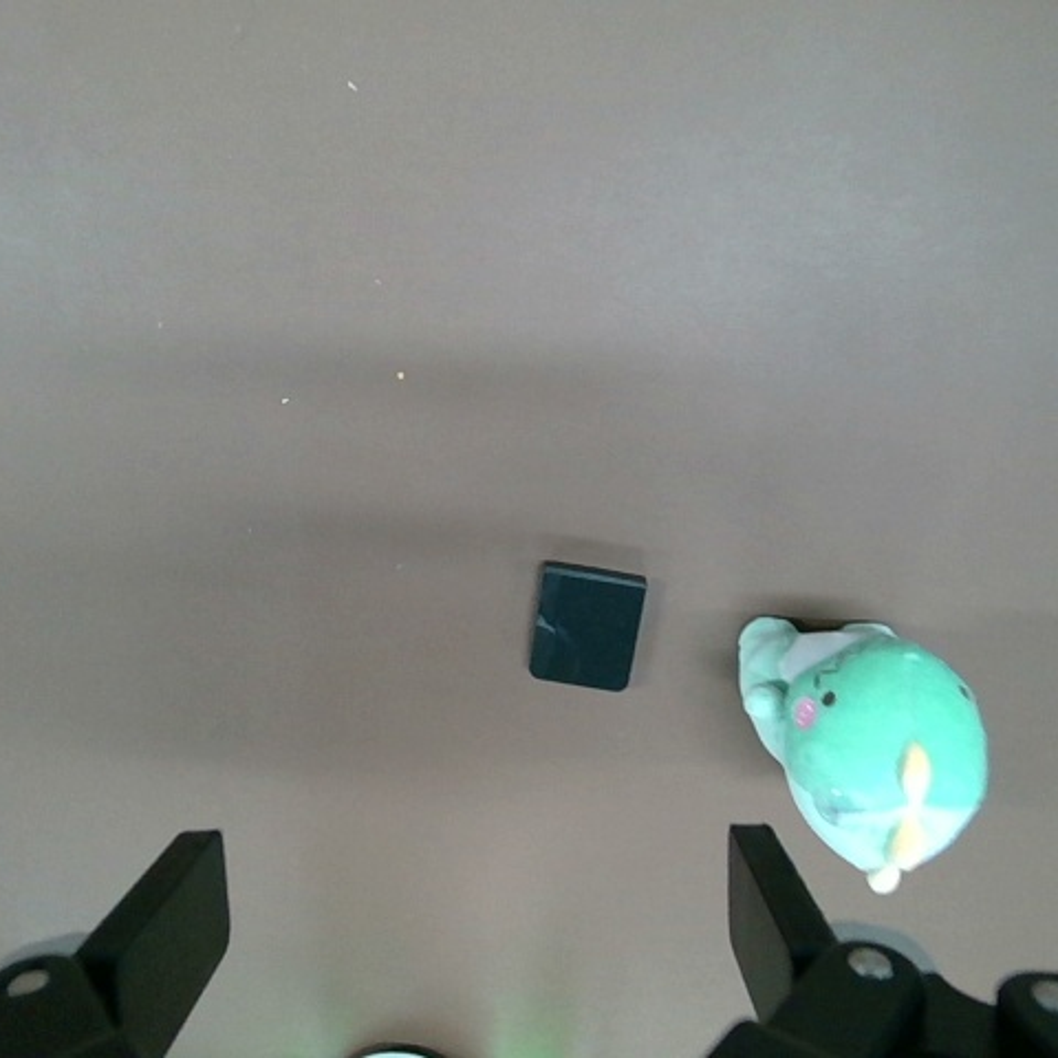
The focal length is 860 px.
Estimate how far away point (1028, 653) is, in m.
0.575
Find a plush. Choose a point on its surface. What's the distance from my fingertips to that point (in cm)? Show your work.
Where the fingertips would meet: at (478, 842), depth ≈ 16.4 cm
Plush: at (869, 721), depth ≈ 42.4 cm
Ahead = object depth - fingertip depth = 42.4 - 16.4 = 26.0 cm
Right of the fingertips ≈ 17.8 cm
Down from the fingertips ≈ 3.5 cm
Distance = √(ahead² + right² + down²) = √(26.0² + 17.8² + 3.5²) = 31.7 cm
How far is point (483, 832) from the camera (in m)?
0.655
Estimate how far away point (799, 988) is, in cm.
10.4
